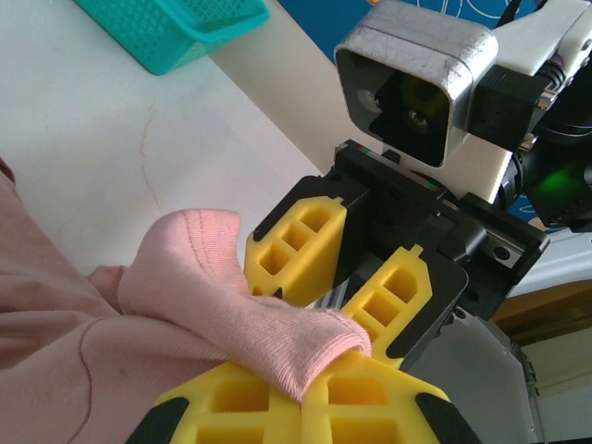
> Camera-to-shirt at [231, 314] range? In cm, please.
7.6 cm.
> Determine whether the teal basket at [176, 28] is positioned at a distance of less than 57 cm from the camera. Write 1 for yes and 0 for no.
1
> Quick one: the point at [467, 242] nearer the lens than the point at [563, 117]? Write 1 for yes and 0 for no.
1
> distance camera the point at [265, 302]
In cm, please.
8.1 cm.
